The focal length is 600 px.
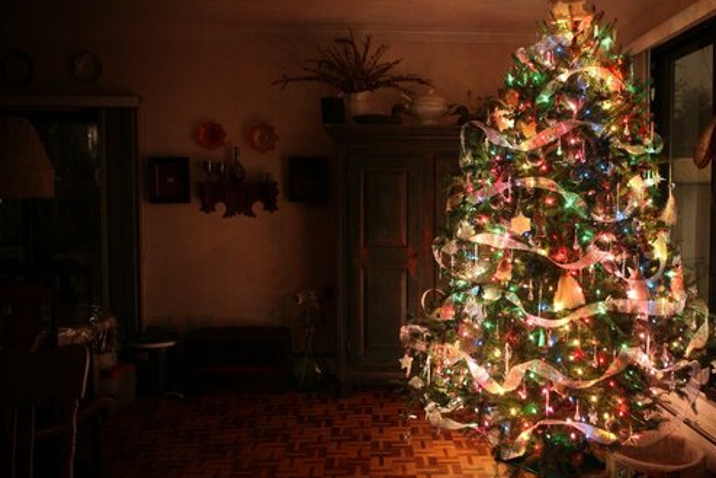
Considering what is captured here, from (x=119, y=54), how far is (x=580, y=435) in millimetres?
3994

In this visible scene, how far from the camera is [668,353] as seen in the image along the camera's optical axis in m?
2.81

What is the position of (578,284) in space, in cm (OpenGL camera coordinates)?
(100, -20, -274)

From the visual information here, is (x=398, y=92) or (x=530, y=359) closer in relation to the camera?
(x=530, y=359)

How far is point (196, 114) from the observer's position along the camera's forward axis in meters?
4.52

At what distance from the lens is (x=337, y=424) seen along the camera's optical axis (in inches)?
145

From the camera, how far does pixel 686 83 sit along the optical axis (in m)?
3.59

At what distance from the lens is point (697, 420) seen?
3.26 m

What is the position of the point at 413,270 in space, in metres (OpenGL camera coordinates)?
(0.38, -0.22, -4.15)

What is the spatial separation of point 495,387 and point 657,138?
53.5 inches

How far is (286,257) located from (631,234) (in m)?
2.61

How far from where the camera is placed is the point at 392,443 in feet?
11.1

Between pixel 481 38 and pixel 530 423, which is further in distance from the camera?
pixel 481 38

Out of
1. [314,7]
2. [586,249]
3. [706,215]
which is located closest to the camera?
[586,249]

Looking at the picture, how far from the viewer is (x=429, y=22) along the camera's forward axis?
4.33 meters

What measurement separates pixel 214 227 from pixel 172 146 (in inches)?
27.4

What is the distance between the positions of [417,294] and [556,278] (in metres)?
1.50

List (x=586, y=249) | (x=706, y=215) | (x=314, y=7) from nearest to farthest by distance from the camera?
(x=586, y=249) < (x=706, y=215) < (x=314, y=7)

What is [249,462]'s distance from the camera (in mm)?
3141

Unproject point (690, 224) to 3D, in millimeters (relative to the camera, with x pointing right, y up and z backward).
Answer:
(1960, 87, -3573)

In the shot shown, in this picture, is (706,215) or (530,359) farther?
(706,215)

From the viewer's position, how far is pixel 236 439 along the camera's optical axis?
3.45 metres

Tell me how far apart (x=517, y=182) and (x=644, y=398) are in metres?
1.18
